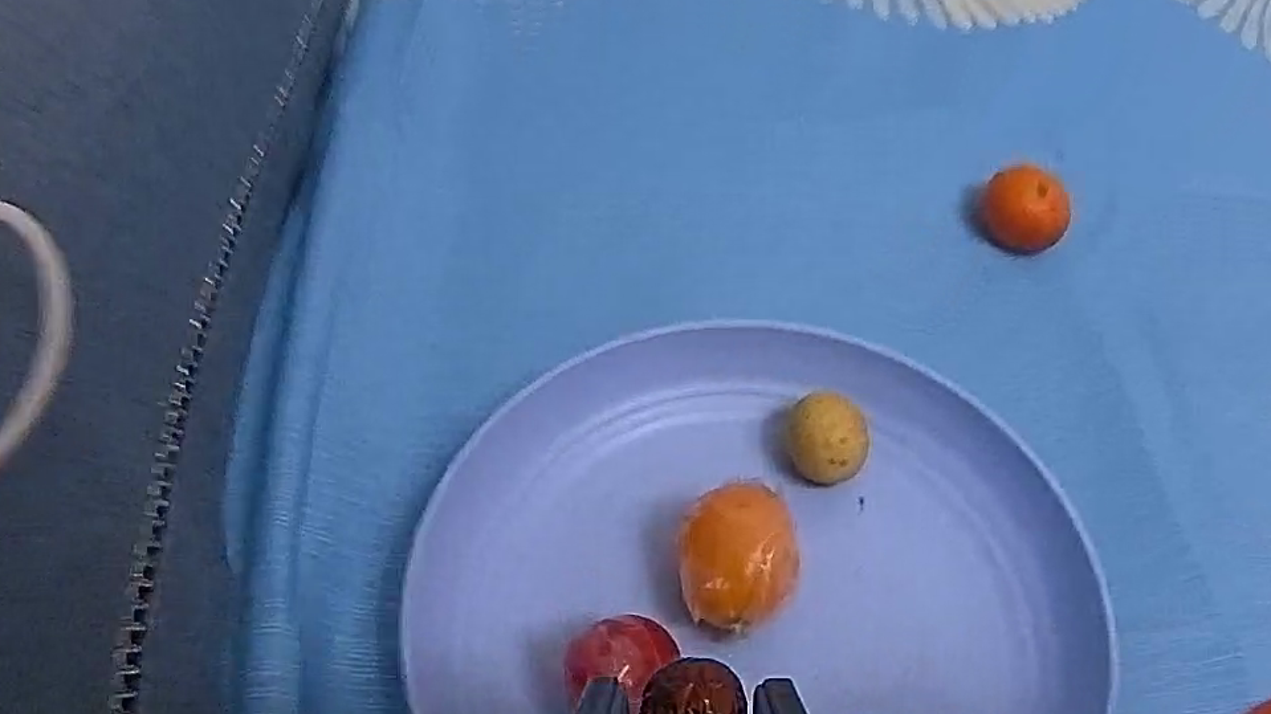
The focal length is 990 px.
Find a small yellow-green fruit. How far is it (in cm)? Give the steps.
Pixel: (825, 435)
Opposite edges: (827, 391), (827, 485)
Size in the image = 485 − 391 = 94 px
Physical size ≈ 2.9 cm
Depth = focal length × physical size ÷ size in the image = 990 × 2.9 ÷ 94 = 30.5 cm
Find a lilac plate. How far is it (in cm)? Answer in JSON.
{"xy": [949, 615], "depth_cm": 29.4}
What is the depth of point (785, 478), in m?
0.314
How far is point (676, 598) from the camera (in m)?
0.287
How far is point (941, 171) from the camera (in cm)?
41.5
